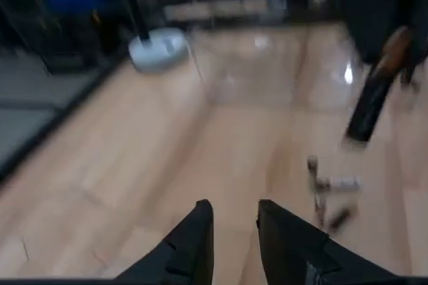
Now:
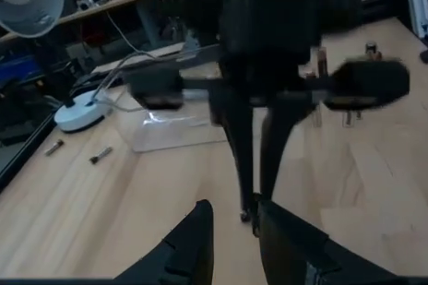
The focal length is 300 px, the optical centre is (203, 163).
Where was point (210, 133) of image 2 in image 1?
[292, 96]
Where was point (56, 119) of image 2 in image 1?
[134, 54]
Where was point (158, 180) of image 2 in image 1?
[236, 130]
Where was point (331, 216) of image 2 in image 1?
[415, 196]
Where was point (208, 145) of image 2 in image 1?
[291, 107]
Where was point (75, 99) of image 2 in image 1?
[152, 38]
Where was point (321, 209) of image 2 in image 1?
[404, 190]
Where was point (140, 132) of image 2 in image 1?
[218, 82]
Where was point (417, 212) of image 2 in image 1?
out of view
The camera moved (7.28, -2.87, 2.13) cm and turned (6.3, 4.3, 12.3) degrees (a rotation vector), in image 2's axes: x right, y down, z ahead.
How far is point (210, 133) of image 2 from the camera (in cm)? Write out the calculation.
Same point in image 1: (292, 96)
Lens distortion: small
With the camera's turn undone = (292, 96) rotated by (-6.3, -4.3, -12.3) degrees = (254, 116)
Shift in x = 254 − 210 = 44 px
Pixels from centre = 254 − 203 = 51 px
Depth = (focal length × move right − pixels from centre × move ahead) / shift = (300 × 7.28 − 51 × 2.13) / 44 = (2184 − 108.63) / 44 = 2075.37 / 44 = 47.2 cm
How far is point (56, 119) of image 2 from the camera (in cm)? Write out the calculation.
Same point in image 1: (134, 54)
Lens distortion: small
With the camera's turn undone = (134, 54) rotated by (-6.3, -4.3, -12.3) degrees = (94, 107)
Shift in x = 94 − 56 = 38 px
Pixels from centre = 94 − 203 = -109 px
Depth = (focal length × move right − pixels from centre × move ahead) / shift = (300 × 7.28 − (-109) × 2.13) / 38 = (2184 − (-232.17)) / 38 = 2416.17 / 38 = 63.6 cm
